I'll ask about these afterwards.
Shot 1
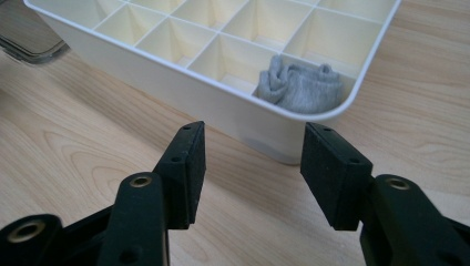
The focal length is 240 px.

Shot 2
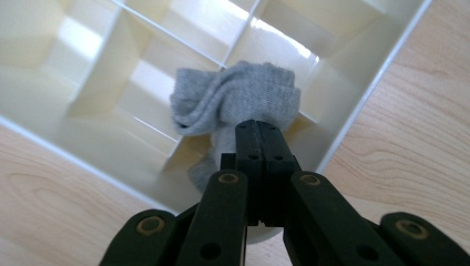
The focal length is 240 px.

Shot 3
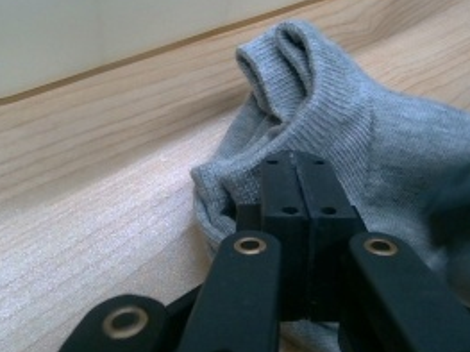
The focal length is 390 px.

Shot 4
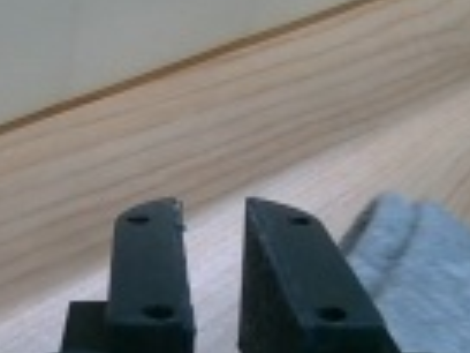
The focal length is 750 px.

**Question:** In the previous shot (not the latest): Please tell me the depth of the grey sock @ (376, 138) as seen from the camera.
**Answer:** 4.0 in

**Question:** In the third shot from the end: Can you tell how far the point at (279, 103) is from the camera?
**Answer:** 4.0 in

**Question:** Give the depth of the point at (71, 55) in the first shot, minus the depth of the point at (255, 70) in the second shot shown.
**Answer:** 7.4 in

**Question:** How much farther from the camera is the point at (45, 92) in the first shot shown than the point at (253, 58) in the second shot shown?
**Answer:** 3.7 in

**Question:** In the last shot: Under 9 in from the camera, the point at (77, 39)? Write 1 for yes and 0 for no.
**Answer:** 1

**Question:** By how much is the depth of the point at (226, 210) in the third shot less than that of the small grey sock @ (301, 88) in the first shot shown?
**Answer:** 2.5 in

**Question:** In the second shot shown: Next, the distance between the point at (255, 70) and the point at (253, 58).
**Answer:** 2.8 in

